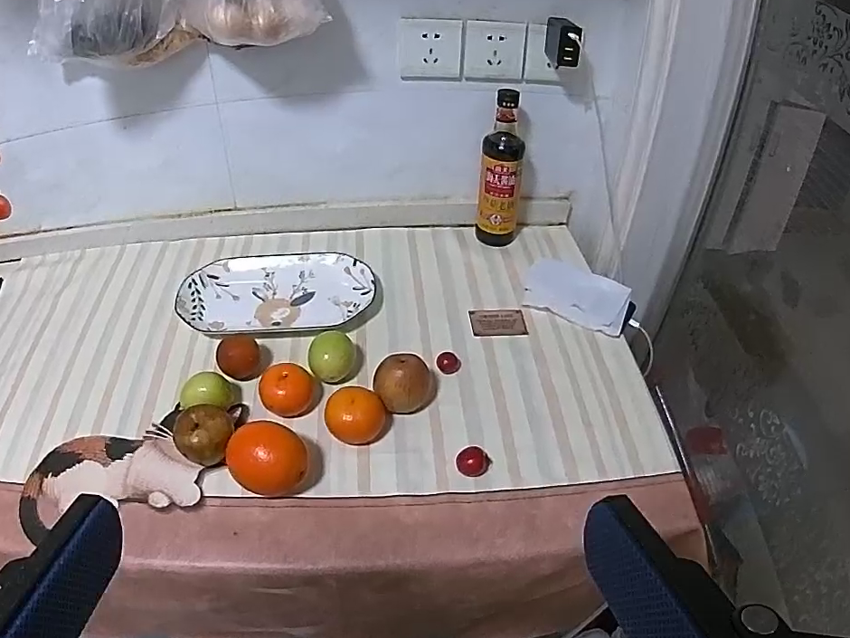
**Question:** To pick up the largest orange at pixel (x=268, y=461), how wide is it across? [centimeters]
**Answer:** 8.3 cm

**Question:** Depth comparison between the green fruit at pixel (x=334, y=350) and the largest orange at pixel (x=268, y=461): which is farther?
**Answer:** the green fruit

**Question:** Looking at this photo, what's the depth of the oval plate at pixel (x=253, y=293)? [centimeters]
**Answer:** 77.3 cm

